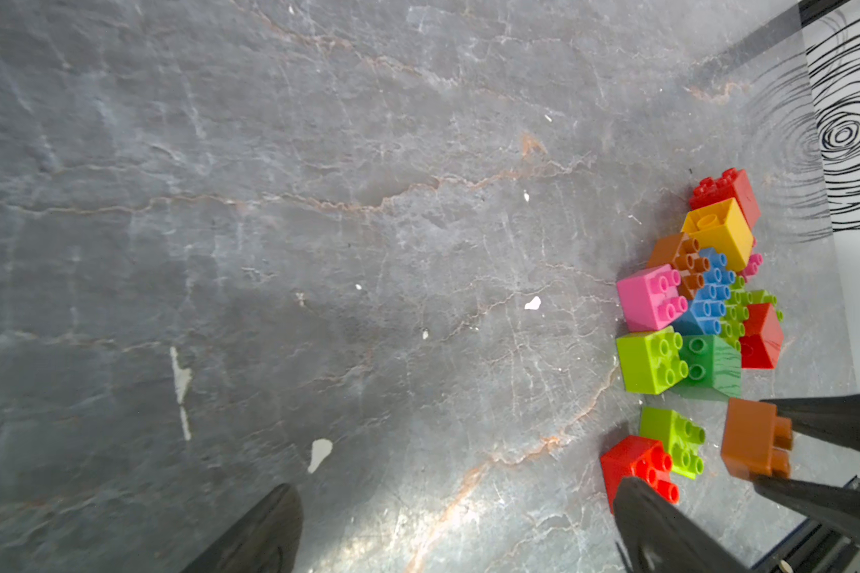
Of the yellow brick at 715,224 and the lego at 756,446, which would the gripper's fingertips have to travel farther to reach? yellow brick
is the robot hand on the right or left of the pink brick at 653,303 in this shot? left
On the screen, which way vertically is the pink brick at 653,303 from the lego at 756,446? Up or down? up
